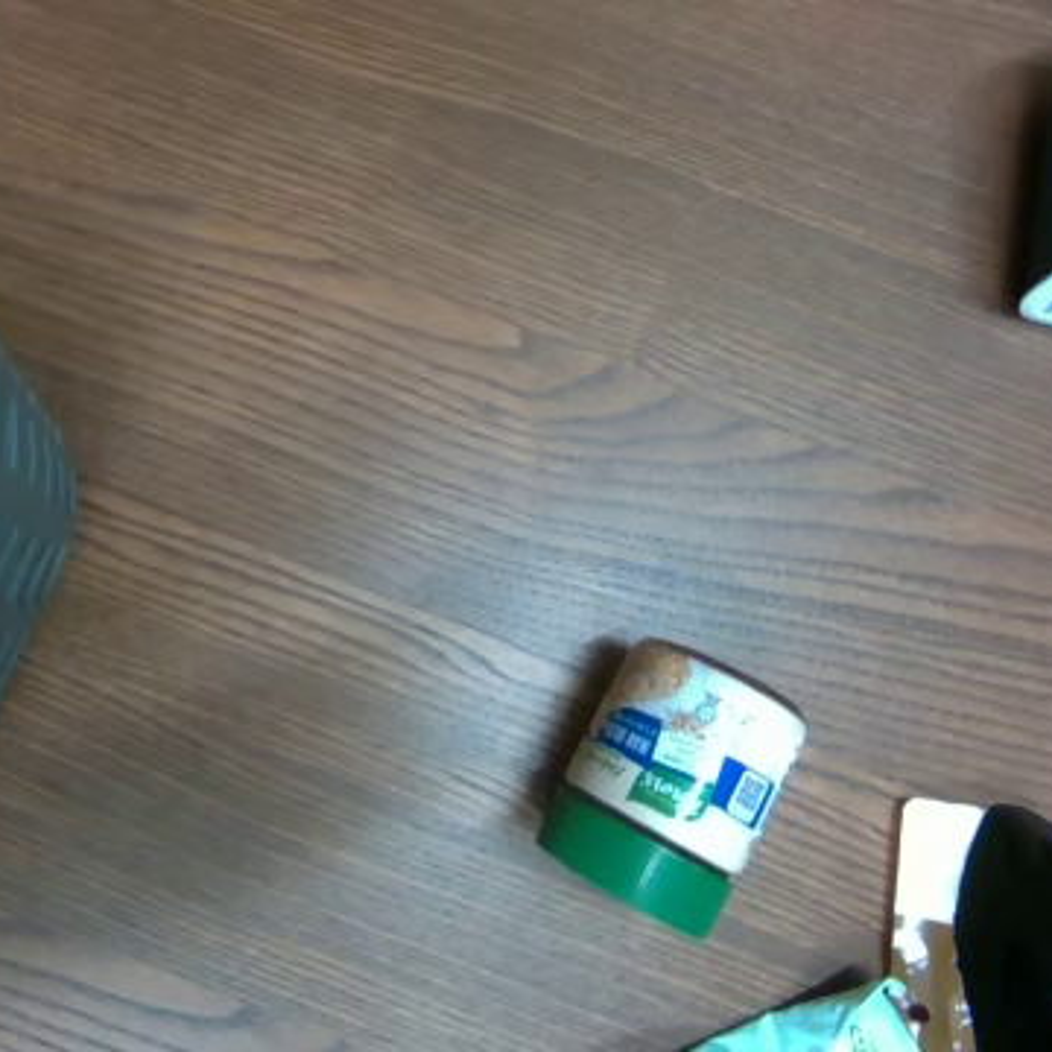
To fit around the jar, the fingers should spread 6.2 centimetres.
